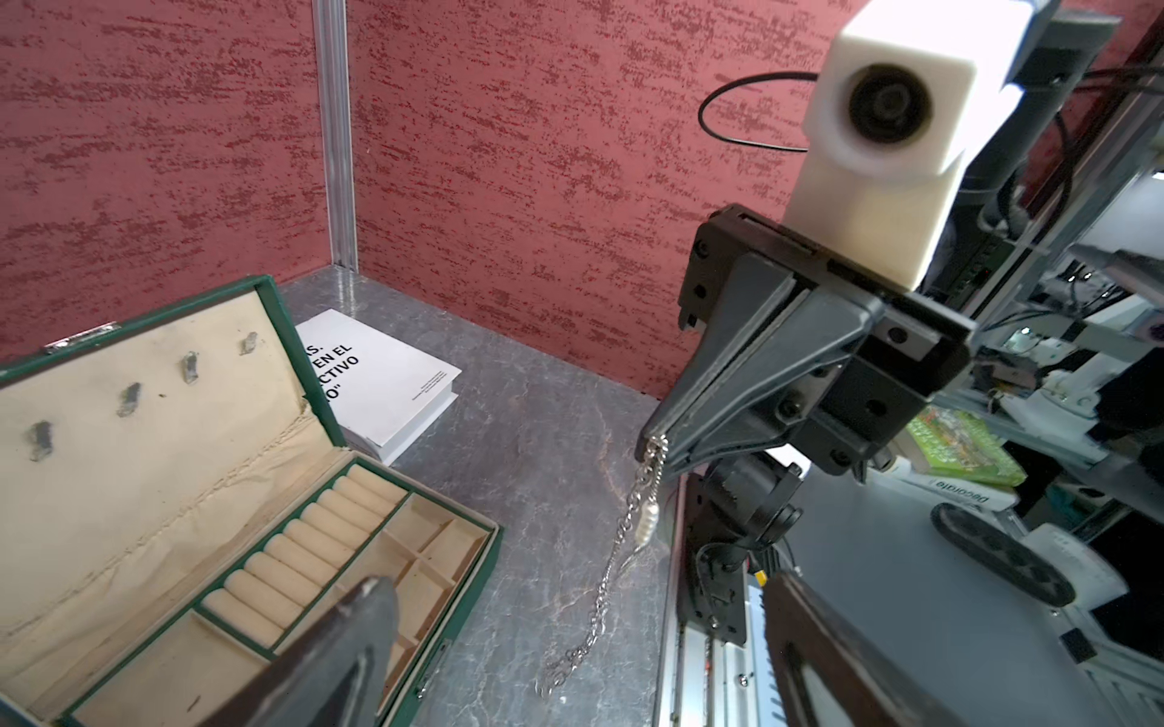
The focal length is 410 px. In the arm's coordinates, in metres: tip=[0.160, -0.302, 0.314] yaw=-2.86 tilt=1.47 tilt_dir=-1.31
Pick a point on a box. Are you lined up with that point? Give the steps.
Box: pixel (196, 516)
Going straight down, the gripper lands: below the picture
Gap right in the picture ≈ -0.238 m
Gap up in the picture ≈ 0.142 m
Picture right, in the arm's axes = (cos(yaw), sin(yaw)) = (cos(-2.86), sin(-2.86)) = (-0.961, -0.278)
Picture up, in the arm's axes = (-sin(yaw), cos(yaw)) = (0.278, -0.961)
Move = gap right * picture right + gap up * picture up = -0.238 * (-0.961, -0.278) + 0.142 * (0.278, -0.961) = (0.268, -0.070) m
Target = tip + move = (0.160, -0.302) + (0.268, -0.070) = (0.428, -0.372) m
Distance to move = sqrt(0.268^2 + (-0.070)^2) = 0.277 m
Lined up (within 0.02 m)? 0.277 >= 0.02, so no
